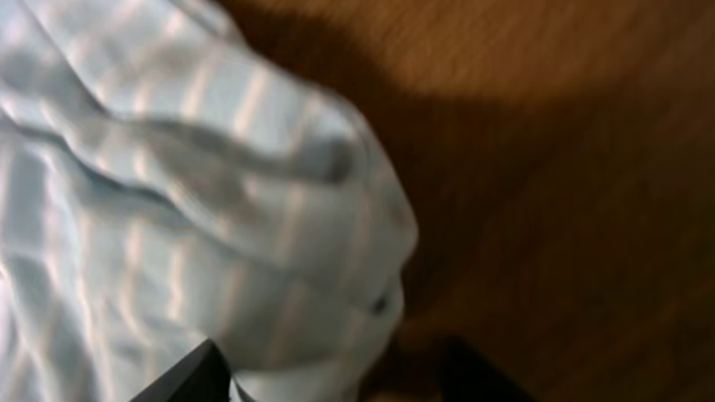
Point <186, 342> is how far from the camera? Tell me briefly. Maybe 8.9 cm.
Point <527, 234> is how far from the camera? Tell me briefly. Maybe 9.1 cm.
Point <549, 222> is how far from the camera? Tell me briefly. Maybe 9.0 cm.
